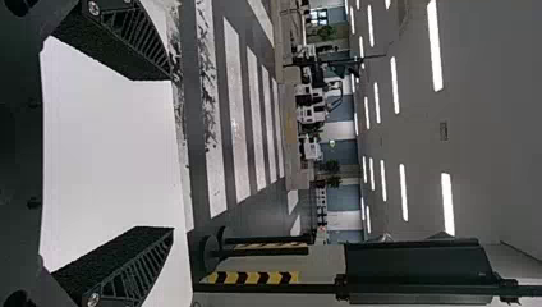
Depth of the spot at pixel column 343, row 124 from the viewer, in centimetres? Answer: About 1199.8 centimetres.
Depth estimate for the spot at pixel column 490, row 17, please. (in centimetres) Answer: About 259.5 centimetres.
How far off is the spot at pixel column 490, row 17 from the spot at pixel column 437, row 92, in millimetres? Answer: About 1428 millimetres.
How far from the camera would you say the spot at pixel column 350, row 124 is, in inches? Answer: About 468.3 inches.
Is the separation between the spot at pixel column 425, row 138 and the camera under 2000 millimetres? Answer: No.
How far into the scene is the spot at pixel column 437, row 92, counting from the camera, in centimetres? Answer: About 392.7 centimetres.
